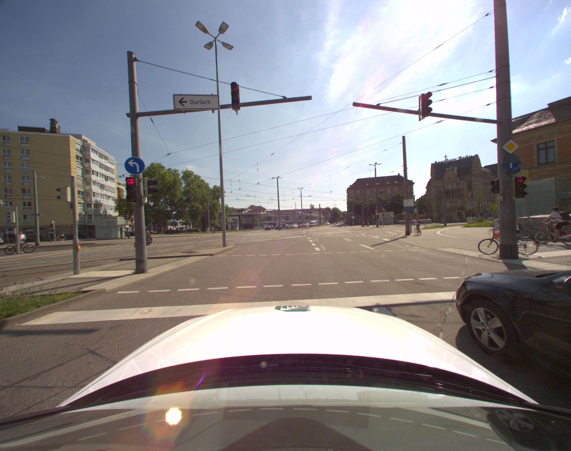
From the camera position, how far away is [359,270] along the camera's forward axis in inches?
270

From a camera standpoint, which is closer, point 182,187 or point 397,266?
point 397,266

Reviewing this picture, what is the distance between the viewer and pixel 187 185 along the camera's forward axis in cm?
6656

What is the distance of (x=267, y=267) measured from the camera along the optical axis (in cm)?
767

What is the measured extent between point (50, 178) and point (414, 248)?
225 ft

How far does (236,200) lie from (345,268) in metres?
25.8

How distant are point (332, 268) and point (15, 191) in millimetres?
69612

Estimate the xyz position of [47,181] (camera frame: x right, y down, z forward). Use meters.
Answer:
(-51.90, -9.07, 45.83)

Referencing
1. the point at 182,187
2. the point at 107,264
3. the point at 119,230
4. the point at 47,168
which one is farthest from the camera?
the point at 182,187

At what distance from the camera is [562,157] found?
73.5 feet

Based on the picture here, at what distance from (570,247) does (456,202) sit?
84409mm

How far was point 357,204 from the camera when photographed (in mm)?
77670

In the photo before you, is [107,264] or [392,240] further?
[392,240]

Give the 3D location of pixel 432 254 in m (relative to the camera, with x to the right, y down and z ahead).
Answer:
(6.76, 1.42, 10.08)

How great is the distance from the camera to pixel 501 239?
8.56 metres

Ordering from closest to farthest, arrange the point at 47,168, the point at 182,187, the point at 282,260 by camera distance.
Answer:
1. the point at 282,260
2. the point at 47,168
3. the point at 182,187

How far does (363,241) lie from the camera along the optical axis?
17.8 m

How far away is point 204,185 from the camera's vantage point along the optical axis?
237ft

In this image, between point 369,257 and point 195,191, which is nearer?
point 369,257

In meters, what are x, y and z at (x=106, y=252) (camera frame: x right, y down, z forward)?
(-13.00, 2.01, 15.22)

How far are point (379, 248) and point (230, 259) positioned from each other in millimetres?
8958

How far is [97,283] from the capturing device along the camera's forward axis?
613 centimetres

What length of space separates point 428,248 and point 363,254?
479cm
